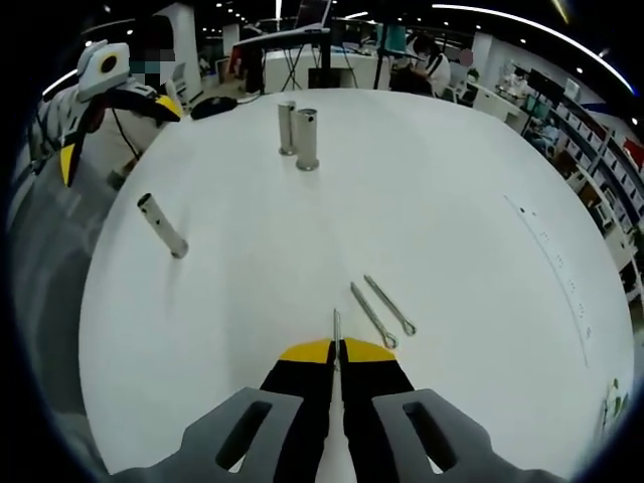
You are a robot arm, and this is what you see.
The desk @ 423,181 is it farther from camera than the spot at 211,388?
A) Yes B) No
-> A
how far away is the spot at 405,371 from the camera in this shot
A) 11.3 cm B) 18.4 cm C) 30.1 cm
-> A
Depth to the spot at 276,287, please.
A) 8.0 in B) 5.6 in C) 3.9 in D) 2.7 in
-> B
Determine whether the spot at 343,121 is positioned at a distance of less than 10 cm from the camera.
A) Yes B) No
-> B
